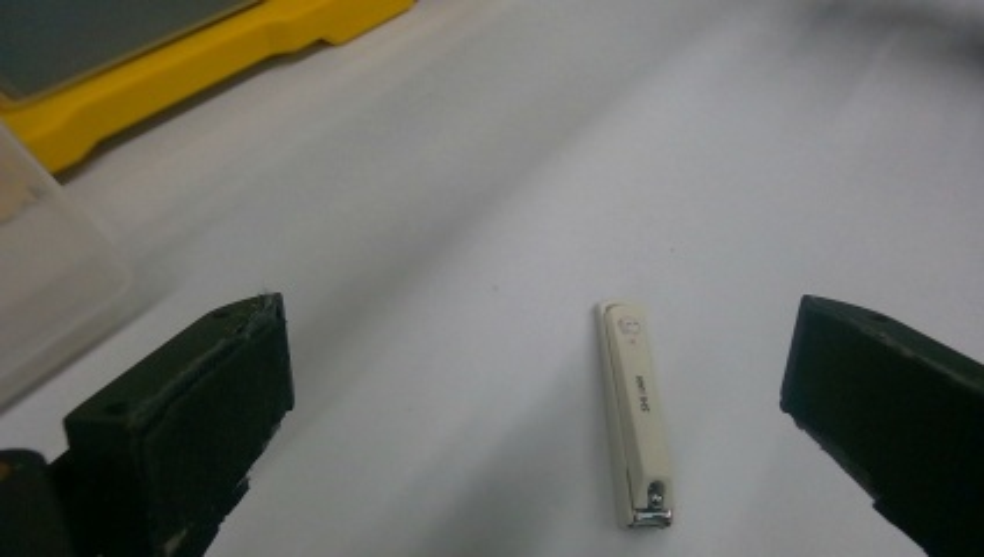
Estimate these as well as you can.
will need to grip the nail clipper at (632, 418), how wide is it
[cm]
About 1.6 centimetres.
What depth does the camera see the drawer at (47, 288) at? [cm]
The depth is 16.0 centimetres.
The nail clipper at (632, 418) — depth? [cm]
Depth: 14.6 centimetres.
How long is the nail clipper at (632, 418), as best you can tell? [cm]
It comes to about 7.0 centimetres.
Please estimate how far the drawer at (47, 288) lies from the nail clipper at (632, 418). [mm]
approx 187 millimetres
